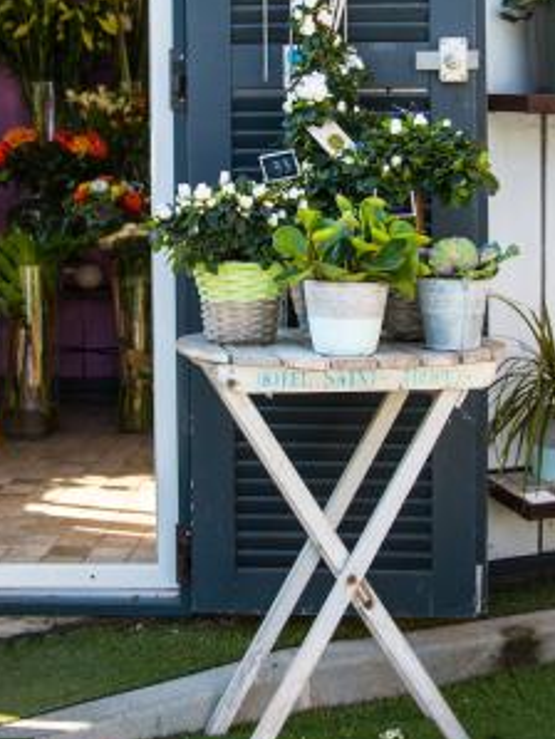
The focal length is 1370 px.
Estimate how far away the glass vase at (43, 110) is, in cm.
630.5
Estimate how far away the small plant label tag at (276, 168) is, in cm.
312.3
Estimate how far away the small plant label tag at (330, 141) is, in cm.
300.4
